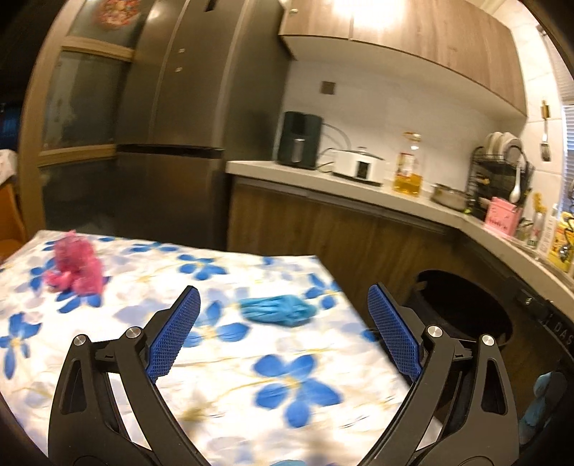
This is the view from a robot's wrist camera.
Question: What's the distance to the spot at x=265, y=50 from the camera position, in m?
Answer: 0.786m.

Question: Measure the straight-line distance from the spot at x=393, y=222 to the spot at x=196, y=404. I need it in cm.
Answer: 80.2cm.

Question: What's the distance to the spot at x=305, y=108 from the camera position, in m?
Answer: 1.209m.

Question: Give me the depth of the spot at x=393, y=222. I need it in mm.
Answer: 748mm.

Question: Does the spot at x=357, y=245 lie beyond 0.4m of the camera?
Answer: Yes.

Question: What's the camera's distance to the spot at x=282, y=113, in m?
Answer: 1.252m.

